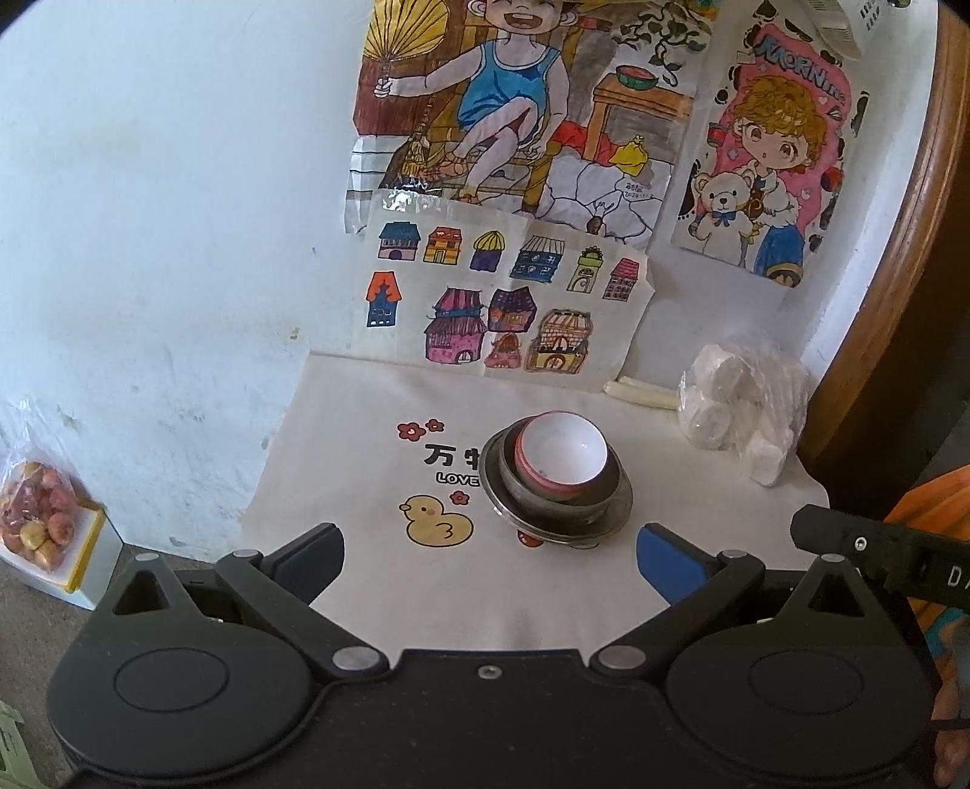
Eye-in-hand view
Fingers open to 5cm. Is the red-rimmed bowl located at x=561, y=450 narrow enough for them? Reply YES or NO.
NO

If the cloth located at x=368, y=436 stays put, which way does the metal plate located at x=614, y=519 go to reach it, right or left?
left

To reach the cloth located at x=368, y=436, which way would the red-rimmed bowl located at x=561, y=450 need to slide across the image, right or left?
left

